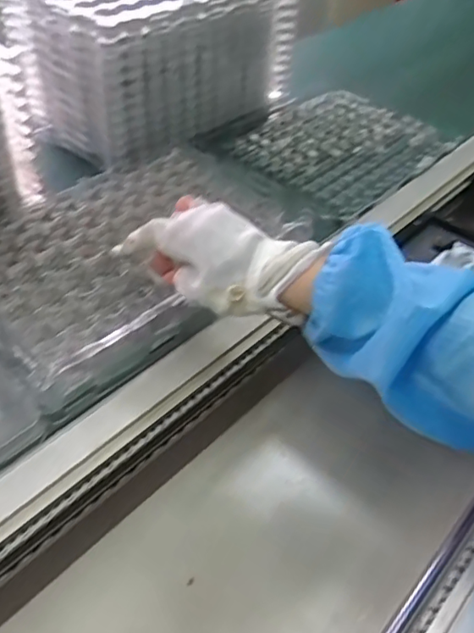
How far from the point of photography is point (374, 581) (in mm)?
477

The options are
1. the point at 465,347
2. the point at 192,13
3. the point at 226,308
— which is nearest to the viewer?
the point at 465,347

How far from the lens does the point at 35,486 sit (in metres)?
0.411

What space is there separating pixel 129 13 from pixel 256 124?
29.2 cm

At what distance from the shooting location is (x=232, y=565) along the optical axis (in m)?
0.495

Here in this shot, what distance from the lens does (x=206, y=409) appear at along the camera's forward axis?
518 millimetres

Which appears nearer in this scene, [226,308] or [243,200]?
[226,308]

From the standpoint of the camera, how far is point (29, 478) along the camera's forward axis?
412mm

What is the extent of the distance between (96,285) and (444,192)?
1.735 ft

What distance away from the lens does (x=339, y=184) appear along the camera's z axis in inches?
27.79

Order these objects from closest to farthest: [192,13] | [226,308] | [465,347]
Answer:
[465,347] → [226,308] → [192,13]

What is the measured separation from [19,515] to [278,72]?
71.5 centimetres

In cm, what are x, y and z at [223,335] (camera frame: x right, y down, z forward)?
(-1.3, 1.8, 52.0)

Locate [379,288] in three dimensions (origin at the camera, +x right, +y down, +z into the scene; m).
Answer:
(0.096, -0.019, 0.379)

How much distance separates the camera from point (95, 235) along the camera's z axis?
0.554 m

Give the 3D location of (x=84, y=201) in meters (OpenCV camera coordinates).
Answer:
(-0.162, -0.122, 0.585)

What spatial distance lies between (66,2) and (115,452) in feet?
1.616

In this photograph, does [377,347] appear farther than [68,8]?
No

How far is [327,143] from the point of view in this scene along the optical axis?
779 mm

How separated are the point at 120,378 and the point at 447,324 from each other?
269mm

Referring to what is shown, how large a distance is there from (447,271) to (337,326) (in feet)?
0.278

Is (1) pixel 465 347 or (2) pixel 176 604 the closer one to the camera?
(1) pixel 465 347

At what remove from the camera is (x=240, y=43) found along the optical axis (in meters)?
0.736
